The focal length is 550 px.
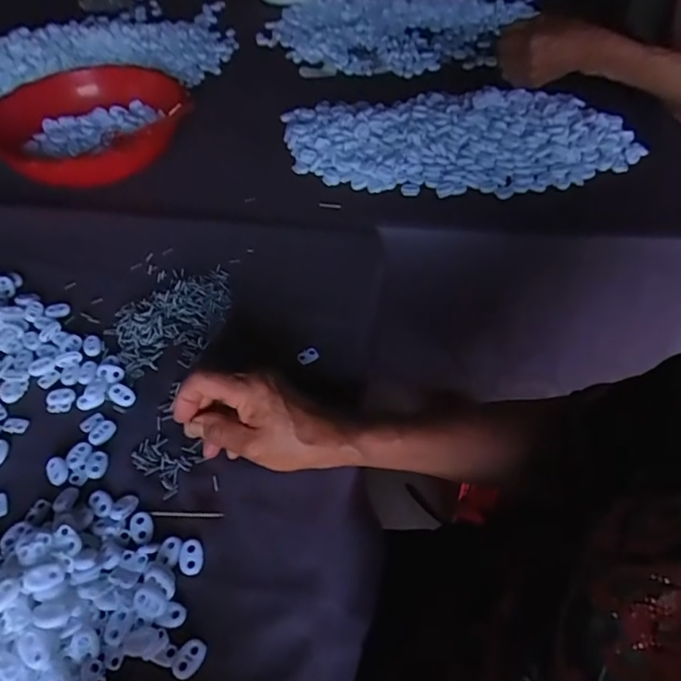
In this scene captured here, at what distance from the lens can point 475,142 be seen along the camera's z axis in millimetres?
665

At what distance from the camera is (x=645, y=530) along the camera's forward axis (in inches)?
9.84

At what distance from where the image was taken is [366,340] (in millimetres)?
731

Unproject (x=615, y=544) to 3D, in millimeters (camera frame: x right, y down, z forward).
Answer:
(129, 96, 257)

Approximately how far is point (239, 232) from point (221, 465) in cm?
31.0

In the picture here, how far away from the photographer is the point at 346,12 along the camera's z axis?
3.130 feet

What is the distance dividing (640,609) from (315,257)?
498mm

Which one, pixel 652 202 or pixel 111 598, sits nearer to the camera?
pixel 111 598

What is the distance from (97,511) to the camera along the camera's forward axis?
1.286ft

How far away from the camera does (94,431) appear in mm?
439

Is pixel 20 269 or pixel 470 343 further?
pixel 470 343

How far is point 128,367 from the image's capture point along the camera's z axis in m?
0.476

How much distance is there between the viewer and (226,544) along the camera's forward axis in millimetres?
380

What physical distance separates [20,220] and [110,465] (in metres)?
0.348

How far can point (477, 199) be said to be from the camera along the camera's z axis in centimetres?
64.6

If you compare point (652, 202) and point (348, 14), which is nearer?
point (652, 202)

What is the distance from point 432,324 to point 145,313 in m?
0.360

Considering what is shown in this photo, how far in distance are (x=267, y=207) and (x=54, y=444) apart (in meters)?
0.338

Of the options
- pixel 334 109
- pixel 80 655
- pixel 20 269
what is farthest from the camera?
pixel 334 109

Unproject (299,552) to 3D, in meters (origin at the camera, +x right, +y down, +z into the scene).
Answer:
(-0.028, 0.145, 0.376)

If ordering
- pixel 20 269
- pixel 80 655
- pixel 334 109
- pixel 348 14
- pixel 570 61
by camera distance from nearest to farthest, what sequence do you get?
1. pixel 80 655
2. pixel 20 269
3. pixel 570 61
4. pixel 334 109
5. pixel 348 14

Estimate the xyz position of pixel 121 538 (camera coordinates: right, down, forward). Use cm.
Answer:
(-15.2, 13.8, 38.0)

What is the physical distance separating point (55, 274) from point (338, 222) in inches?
11.86
